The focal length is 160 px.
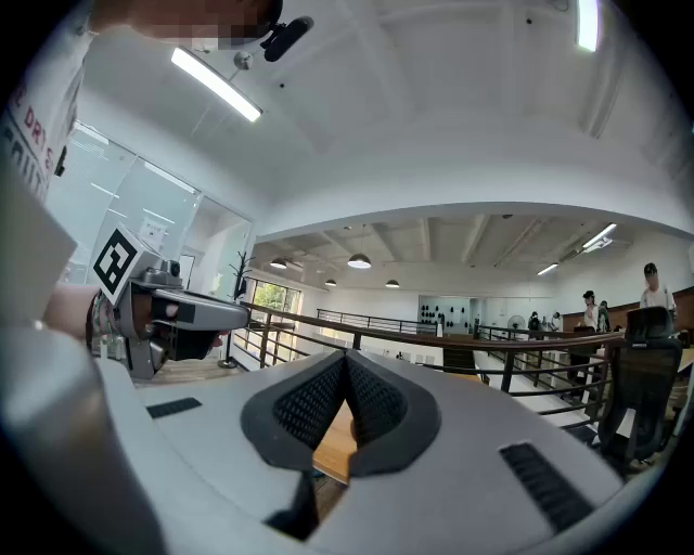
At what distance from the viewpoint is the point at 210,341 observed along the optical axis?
0.515 ft

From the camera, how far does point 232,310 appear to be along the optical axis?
0.15m

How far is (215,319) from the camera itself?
0.14m
